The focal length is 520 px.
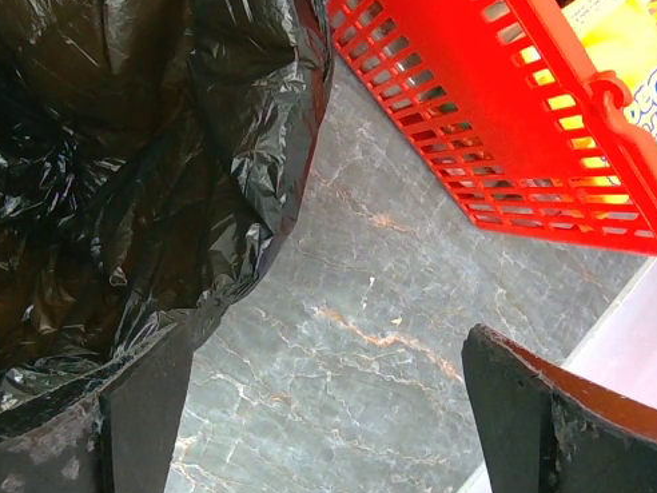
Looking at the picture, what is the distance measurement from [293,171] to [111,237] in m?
0.107

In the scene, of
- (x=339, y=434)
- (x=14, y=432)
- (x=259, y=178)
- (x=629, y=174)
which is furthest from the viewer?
(x=339, y=434)

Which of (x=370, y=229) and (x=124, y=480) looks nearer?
(x=124, y=480)

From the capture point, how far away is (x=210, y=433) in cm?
43.0

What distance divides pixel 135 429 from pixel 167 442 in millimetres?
24

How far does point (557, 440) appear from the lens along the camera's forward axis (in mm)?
88

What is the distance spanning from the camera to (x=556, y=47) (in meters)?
0.269

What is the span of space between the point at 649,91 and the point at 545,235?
128mm

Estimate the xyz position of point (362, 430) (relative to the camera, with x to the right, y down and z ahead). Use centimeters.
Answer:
(3.2, 17.3, 48.3)

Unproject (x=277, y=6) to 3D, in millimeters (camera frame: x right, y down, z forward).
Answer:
(-19, -90, 200)

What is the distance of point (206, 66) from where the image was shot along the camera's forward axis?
0.228 meters

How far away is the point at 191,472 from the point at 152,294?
0.948 feet

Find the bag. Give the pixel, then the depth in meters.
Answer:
[83,152], 0.332 meters

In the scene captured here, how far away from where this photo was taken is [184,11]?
0.789ft

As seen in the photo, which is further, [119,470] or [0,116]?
[0,116]

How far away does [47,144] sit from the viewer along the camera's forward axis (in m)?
0.326

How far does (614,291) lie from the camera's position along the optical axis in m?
0.612

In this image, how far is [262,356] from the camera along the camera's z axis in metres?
0.448
